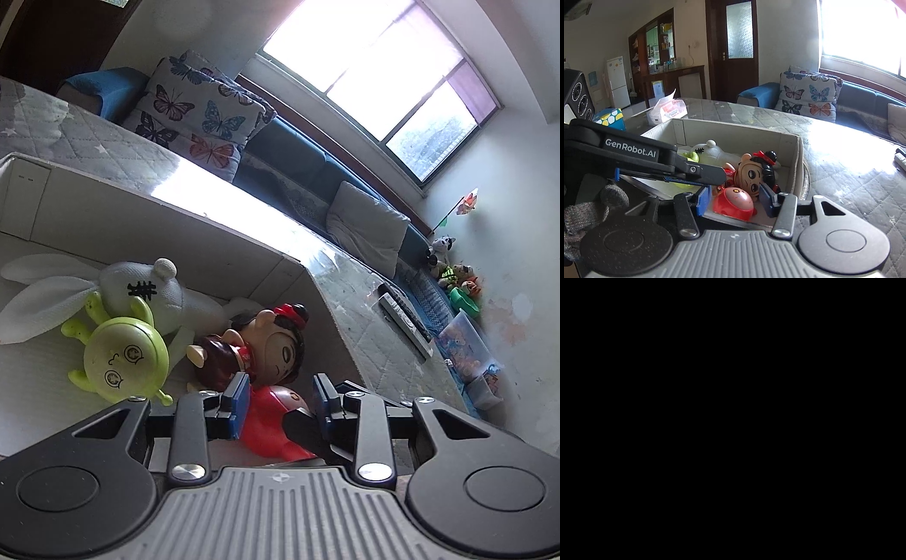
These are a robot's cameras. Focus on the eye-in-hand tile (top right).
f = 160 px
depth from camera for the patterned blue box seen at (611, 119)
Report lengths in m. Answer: approx. 0.380 m
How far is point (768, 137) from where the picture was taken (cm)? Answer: approx. 27.0 cm
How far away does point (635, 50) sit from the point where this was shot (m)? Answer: approx. 3.162 m
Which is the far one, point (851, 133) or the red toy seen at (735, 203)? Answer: point (851, 133)
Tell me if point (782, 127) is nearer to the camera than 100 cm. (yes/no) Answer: yes
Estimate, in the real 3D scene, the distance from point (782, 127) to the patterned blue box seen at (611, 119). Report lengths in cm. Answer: approx. 52.0 cm
